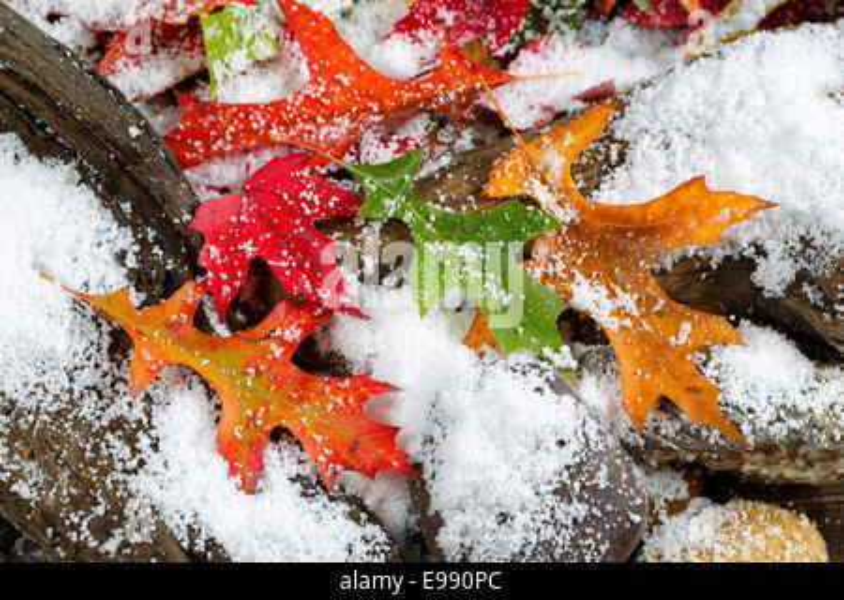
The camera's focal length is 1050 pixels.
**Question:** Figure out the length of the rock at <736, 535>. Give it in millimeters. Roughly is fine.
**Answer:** approximately 63 millimetres

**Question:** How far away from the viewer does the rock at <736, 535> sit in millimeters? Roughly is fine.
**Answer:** approximately 379 millimetres

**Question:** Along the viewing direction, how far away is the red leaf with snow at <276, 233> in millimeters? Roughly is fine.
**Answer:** approximately 358 millimetres

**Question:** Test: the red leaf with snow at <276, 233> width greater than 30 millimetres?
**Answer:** yes

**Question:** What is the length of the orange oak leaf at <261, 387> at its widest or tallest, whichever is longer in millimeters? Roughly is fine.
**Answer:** approximately 129 millimetres

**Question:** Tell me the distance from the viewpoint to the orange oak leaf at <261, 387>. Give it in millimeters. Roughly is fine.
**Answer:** approximately 352 millimetres

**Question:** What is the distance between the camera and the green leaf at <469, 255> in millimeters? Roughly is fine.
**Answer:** approximately 357 millimetres

